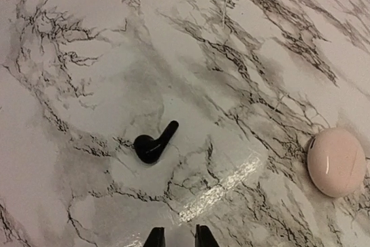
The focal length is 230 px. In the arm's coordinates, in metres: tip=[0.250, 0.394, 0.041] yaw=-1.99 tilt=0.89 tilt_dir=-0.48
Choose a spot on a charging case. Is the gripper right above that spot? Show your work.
Charging case: pixel (335, 163)
Spot straight below the gripper: (176, 233)
Gap right in the picture ≈ 0.103 m
Gap up in the picture ≈ 0.034 m
Picture right, in the arm's axes = (cos(yaw), sin(yaw)) = (cos(-1.99), sin(-1.99)) = (-0.407, -0.913)
Picture up, in the arm's axes = (-sin(yaw), cos(yaw)) = (0.913, -0.407)
Move = gap right · picture right + gap up · picture up = 0.103 · (-0.407, -0.913) + 0.034 · (0.913, -0.407) = (-0.011, -0.108) m
New position = tip + move = (0.250, 0.394) + (-0.011, -0.108) = (0.239, 0.286) m
Length of the move = √((-0.011)² + (-0.108)²) = 0.109 m
Lined up (within 0.02 m)? 0.109 ≥ 0.02, so no
